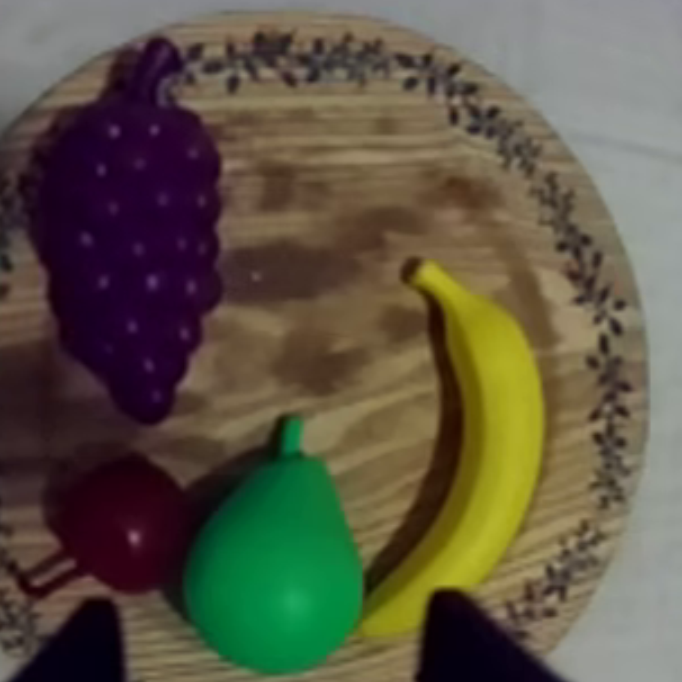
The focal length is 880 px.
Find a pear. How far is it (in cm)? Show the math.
Location: (275, 570)
Endpoints: (221, 653), (339, 497)
Size in the image = sqrt((339 - 221)**2 + (653 - 497)**2) = 196 px
True size ~ 7.5 cm
Depth = focal length * true size / size in the image = 880 * 7.5 / 196 = 33.7 cm
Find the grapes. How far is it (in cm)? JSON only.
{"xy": [129, 241], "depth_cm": 29.6}
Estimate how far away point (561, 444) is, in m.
0.377
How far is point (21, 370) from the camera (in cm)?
33.3
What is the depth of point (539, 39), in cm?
38.2
